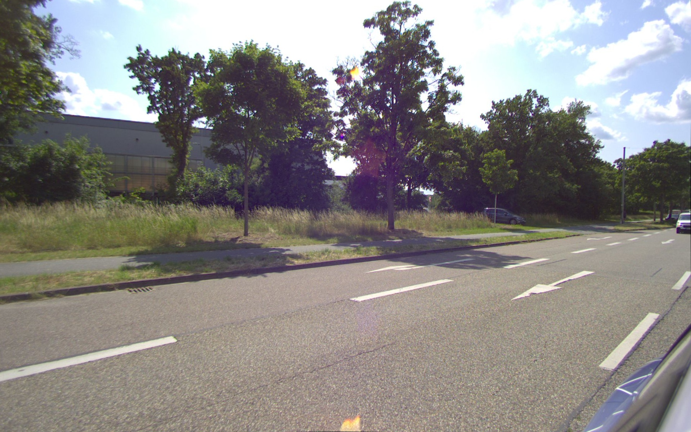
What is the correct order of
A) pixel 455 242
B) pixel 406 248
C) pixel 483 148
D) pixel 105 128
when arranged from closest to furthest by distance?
1. pixel 406 248
2. pixel 455 242
3. pixel 105 128
4. pixel 483 148

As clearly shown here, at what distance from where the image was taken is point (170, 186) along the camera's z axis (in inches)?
1037

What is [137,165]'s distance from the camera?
3031 centimetres

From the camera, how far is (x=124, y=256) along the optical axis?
9.71 meters

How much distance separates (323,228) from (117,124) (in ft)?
94.3

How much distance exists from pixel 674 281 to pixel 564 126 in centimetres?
4025

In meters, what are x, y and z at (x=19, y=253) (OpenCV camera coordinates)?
(-8.42, 1.06, 9.37)

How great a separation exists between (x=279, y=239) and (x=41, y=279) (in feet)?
27.3

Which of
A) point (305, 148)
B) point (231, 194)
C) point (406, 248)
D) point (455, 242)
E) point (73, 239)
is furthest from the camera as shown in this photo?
point (305, 148)

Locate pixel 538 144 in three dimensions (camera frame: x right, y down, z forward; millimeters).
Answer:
(23721, -7772, 42938)

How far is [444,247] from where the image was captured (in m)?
14.3

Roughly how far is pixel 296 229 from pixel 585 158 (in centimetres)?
5038

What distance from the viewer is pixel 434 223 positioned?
24.0m

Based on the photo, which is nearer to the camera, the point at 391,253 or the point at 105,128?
the point at 391,253

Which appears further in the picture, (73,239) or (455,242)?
(455,242)

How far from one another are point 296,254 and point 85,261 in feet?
17.7

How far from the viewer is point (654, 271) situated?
9535 mm

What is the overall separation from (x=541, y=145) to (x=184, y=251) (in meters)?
40.8

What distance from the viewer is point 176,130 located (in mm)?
27078

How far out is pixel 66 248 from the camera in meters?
10.3

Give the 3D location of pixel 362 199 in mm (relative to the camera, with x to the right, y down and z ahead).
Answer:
(2434, -1365, 40433)

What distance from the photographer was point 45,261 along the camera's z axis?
28.2 feet
